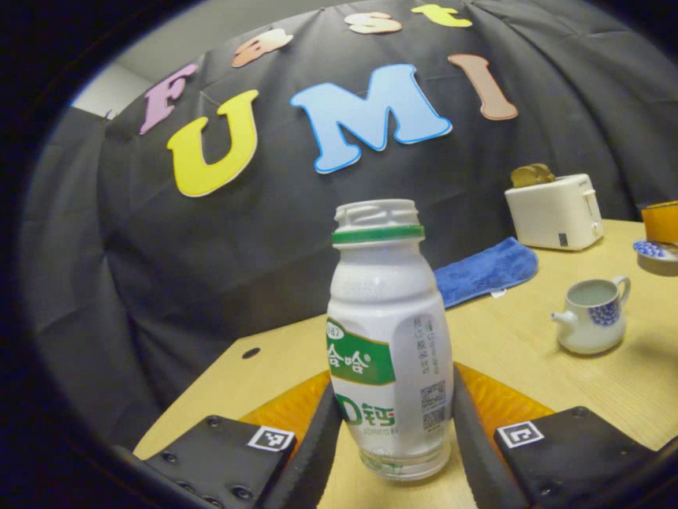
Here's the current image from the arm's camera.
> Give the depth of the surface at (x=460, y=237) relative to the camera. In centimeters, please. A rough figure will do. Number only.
59
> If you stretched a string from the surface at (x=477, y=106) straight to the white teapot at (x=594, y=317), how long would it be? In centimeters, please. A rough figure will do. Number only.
71
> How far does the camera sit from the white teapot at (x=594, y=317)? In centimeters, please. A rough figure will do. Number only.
13
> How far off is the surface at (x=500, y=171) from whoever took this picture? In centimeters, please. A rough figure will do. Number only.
55
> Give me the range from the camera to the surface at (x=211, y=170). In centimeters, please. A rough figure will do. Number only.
65
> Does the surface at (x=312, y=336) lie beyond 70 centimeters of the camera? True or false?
false
